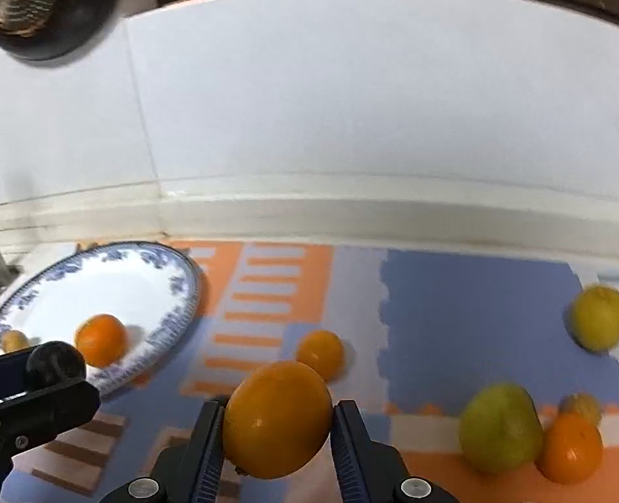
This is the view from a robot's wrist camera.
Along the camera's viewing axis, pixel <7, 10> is 26.8 centimetres out.
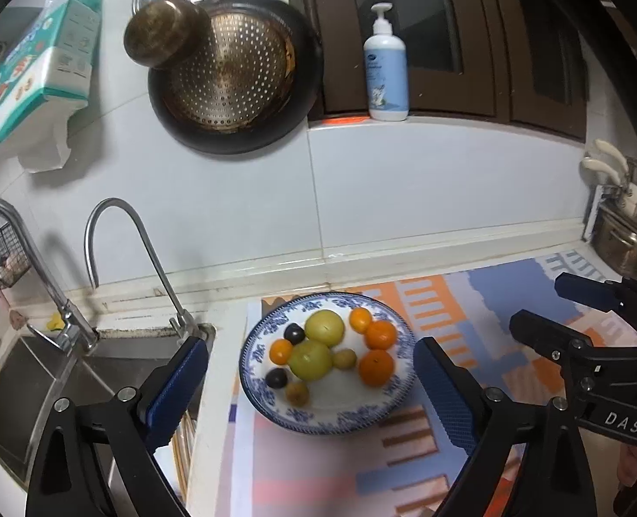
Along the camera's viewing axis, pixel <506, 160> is 35.5 centimetres out.
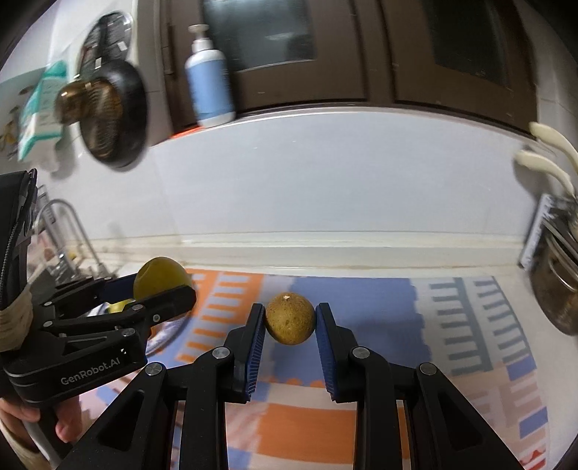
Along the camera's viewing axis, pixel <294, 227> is 36.8 centimetres out.
